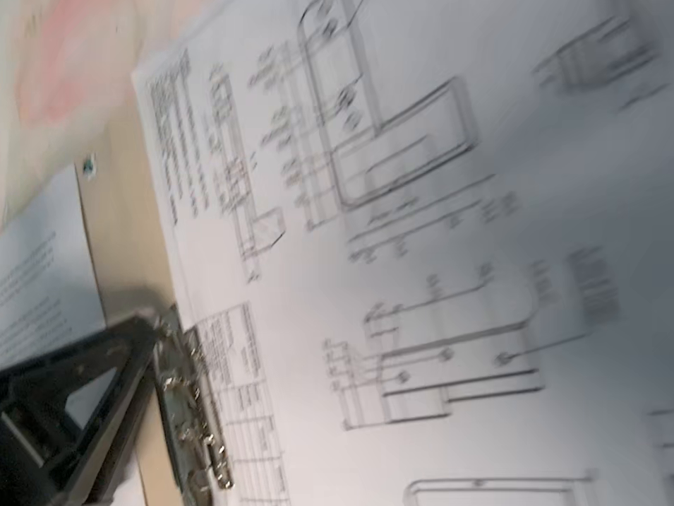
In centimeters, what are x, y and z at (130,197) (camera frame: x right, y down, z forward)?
(-11.1, -2.8, 24.2)

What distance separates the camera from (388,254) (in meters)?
0.166

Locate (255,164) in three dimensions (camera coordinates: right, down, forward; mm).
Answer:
(-34, -33, 198)

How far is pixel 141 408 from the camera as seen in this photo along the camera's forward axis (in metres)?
0.201

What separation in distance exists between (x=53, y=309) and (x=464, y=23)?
273 mm

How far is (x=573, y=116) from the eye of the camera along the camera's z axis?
143 mm

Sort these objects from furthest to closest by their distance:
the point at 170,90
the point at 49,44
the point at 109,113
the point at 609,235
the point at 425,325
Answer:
the point at 49,44
the point at 109,113
the point at 170,90
the point at 425,325
the point at 609,235

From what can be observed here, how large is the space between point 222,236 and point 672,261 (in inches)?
5.75

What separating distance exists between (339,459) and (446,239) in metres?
0.080

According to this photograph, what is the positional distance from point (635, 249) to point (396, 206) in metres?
0.062

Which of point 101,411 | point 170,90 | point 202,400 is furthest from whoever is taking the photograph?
point 170,90

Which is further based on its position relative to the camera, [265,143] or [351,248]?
[265,143]

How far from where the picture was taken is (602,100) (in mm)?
140

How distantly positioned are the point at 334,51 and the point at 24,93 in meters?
0.267

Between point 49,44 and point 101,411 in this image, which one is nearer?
point 101,411

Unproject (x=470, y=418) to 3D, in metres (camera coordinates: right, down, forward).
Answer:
(0.038, 0.047, 0.149)

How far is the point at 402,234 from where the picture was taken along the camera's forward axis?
0.164 meters

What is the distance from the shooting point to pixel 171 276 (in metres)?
0.222

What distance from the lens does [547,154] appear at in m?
0.145

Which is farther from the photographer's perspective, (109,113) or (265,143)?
(109,113)

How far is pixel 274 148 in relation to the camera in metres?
0.194

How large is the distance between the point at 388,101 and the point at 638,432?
11.1cm

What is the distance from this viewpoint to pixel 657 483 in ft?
0.415
